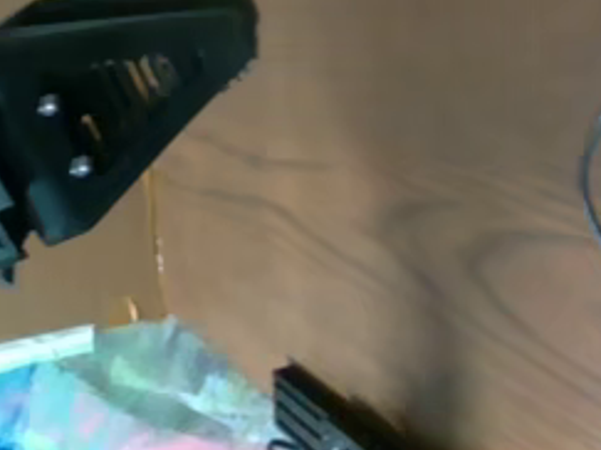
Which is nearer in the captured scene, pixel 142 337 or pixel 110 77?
pixel 110 77

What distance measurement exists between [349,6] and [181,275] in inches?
19.75

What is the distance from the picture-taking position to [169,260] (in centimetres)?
105.1

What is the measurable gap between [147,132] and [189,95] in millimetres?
17

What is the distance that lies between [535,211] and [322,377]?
0.991 ft

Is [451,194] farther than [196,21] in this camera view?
Yes

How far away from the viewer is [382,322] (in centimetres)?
64.1

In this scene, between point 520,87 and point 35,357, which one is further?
point 35,357

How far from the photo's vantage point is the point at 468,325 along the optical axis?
1.816 feet

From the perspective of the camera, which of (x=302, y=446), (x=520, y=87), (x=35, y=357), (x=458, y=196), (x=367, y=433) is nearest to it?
(x=520, y=87)

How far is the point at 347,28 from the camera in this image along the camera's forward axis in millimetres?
616

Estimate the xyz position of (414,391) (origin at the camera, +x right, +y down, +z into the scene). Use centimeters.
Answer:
(8.0, 12.3, 61.7)

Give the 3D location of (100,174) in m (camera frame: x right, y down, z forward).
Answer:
(-0.061, -0.016, 0.242)

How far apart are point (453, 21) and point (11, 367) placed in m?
0.764

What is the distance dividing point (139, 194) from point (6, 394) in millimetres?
332

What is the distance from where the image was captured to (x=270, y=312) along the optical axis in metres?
0.810

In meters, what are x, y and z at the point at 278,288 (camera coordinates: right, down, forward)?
(-0.024, 0.060, 0.784)

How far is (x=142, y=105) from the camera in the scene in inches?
9.55

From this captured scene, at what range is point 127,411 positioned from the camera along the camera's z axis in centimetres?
113.7

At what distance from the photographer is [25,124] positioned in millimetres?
232

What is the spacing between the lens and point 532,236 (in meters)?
0.493

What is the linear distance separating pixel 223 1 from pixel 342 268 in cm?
41.7

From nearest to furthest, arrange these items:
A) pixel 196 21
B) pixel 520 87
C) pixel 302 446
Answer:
pixel 196 21 → pixel 520 87 → pixel 302 446
